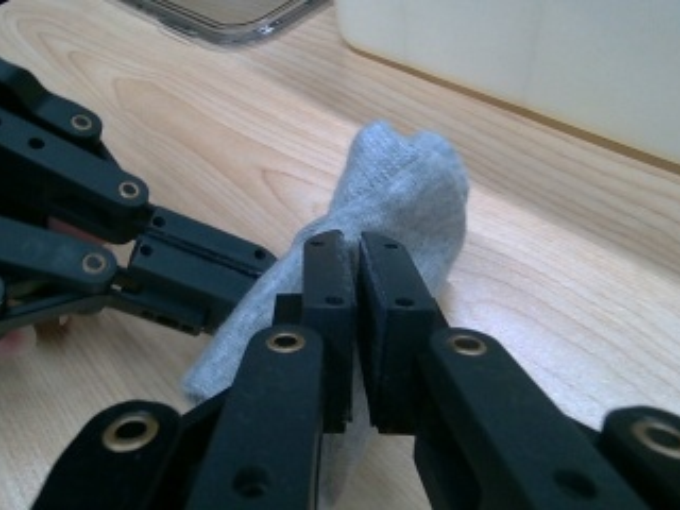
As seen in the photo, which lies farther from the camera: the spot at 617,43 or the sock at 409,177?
The spot at 617,43.
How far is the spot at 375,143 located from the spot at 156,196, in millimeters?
124 millimeters.
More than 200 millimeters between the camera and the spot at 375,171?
No.
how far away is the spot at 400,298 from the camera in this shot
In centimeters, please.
7.2 centimeters.
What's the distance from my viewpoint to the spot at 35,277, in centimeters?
9.5 centimeters.
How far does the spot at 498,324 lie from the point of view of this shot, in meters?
0.136 meters.
